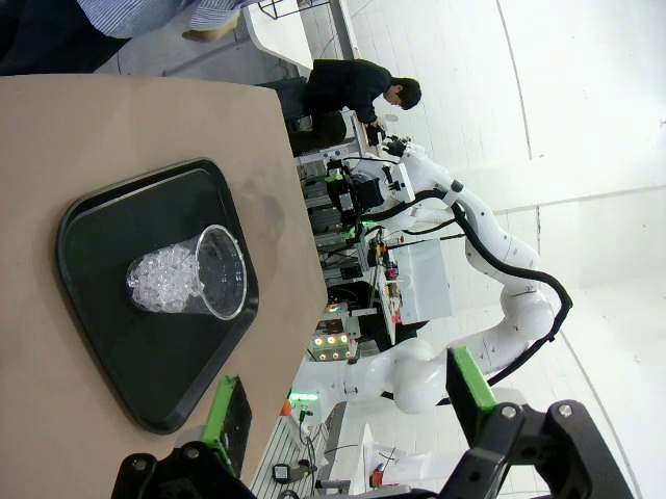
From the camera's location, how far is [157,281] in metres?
0.336

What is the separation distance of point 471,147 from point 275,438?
3.826m

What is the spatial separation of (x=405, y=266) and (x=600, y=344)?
228.0 cm

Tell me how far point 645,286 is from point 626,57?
287.0 cm

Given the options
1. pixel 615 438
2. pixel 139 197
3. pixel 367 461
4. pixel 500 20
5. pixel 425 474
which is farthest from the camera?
pixel 500 20

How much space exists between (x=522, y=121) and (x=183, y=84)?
13.388 feet

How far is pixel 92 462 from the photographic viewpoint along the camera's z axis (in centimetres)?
26.0

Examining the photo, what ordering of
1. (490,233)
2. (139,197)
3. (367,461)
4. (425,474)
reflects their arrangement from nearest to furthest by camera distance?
(139,197), (490,233), (425,474), (367,461)

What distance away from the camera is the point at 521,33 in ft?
10.374

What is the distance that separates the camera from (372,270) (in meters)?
3.102

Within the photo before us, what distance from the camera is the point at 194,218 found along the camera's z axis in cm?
48.7

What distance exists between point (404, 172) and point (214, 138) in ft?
1.159

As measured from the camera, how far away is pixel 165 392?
1.266ft

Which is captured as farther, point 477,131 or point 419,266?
point 477,131

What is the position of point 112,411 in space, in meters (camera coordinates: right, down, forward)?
(-0.223, 0.138, 0.301)

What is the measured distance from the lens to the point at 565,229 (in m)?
3.992

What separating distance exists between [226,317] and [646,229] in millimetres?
5317

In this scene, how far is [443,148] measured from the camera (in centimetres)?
391.1

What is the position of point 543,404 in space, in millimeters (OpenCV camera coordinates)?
(1764, 1181, 2807)

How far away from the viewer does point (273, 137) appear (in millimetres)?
810

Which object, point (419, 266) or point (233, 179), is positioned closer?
point (233, 179)

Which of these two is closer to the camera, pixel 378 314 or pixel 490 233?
pixel 490 233

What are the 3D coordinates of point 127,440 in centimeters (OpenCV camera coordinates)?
(-21.7, 17.3, 31.1)
